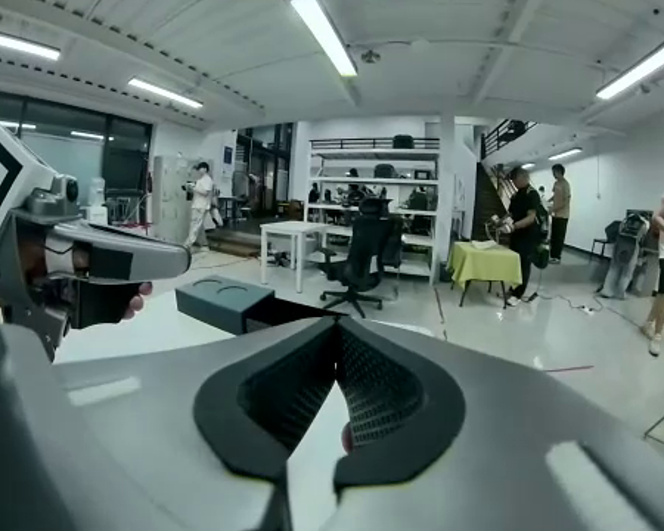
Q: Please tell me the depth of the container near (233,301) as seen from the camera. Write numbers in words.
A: Fifty-five centimetres.
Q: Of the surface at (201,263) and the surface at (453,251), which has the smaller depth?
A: The surface at (453,251).
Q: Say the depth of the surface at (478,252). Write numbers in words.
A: Two hundred fifteen centimetres.
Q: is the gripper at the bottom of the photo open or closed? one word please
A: closed
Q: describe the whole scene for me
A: this is a wide view of a bright workshop or lab with a white ceiling, strip lights and a shiny pale floor. a gripper fills the front, with a dark box on a white table just past it and another gripper-like device at the left. further back there's a black office chair, white shelves, a table with a yellow-green cloth and several people standing around.
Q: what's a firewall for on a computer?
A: it filters network traffic to block connections that aren't allowed.
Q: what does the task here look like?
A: probably handling a dark box on a table
